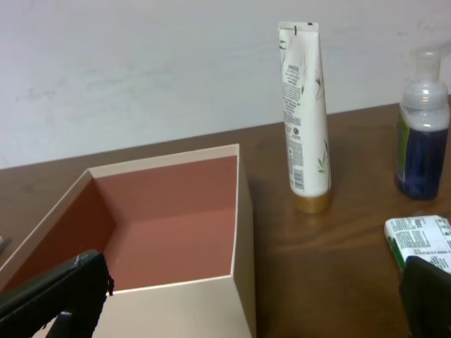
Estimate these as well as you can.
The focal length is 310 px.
- end effector to the bottle at <423, 126> axial (cm): 22.6
- sideways alignment to the tube at <307, 145> (cm; positive means left): -5.9
- forward distance from the gripper tips along the gripper's pointing direction to the tube at <307, 145> (cm): 22.7
